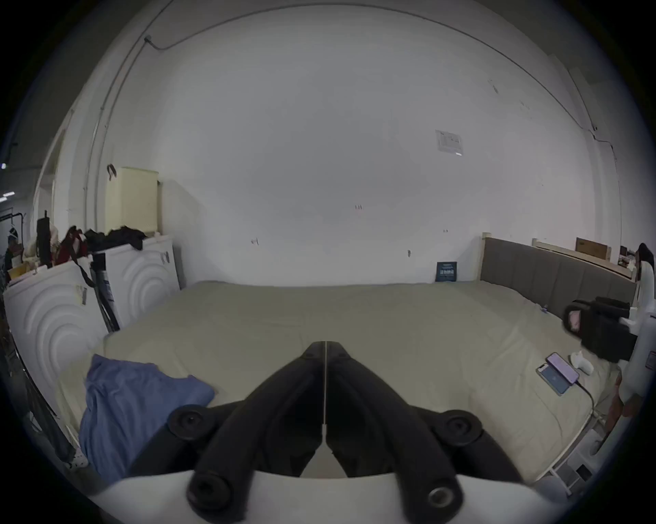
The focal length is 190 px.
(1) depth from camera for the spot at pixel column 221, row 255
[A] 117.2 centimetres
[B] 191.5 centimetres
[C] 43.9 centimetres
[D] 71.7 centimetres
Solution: A
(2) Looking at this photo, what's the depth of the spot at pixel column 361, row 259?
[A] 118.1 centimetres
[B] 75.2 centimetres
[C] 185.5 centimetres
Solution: A
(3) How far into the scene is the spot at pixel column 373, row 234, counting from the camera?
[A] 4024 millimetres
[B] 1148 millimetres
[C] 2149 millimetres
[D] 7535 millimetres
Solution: B
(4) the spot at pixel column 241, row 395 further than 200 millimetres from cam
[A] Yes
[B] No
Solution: A
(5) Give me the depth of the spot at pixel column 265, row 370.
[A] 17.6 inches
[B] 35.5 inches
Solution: A
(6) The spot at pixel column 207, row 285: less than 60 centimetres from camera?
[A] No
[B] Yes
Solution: A
